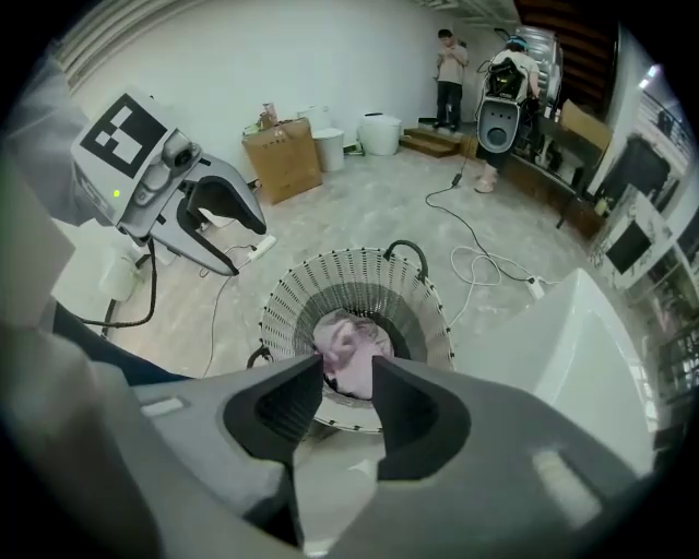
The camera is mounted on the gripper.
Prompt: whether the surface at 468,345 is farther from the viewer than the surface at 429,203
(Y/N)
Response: N

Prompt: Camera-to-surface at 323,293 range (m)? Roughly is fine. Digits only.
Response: 0.54

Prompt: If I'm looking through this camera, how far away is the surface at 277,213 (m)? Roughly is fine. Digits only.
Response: 1.36

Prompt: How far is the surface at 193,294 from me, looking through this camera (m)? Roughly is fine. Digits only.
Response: 0.99

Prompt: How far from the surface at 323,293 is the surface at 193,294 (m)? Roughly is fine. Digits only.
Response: 1.18

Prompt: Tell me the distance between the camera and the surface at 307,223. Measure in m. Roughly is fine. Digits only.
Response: 1.21

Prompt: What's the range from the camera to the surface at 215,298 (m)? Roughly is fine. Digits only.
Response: 0.94

